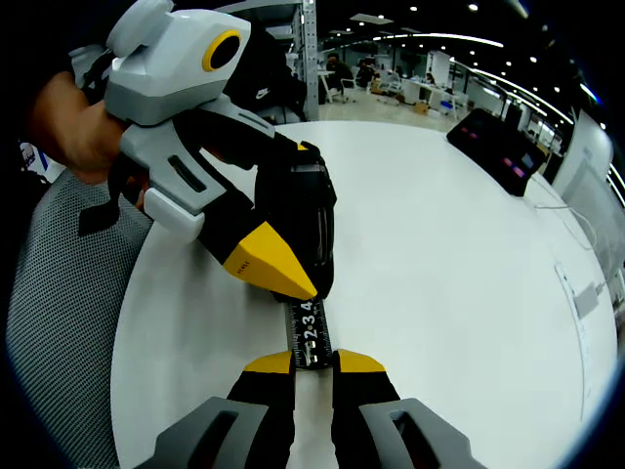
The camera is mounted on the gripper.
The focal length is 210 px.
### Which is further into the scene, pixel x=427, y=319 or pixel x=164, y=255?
pixel x=164, y=255

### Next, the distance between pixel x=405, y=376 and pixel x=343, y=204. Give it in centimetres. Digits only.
16.9

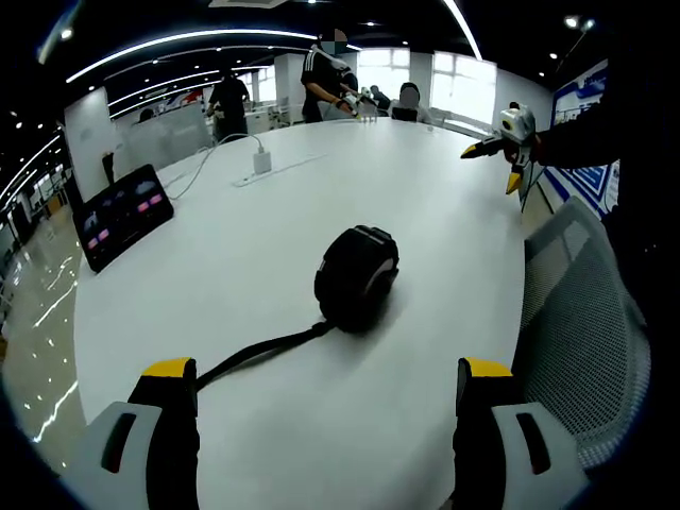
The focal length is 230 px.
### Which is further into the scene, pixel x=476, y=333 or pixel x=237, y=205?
pixel x=237, y=205

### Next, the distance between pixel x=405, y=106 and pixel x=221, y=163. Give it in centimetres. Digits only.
181.8

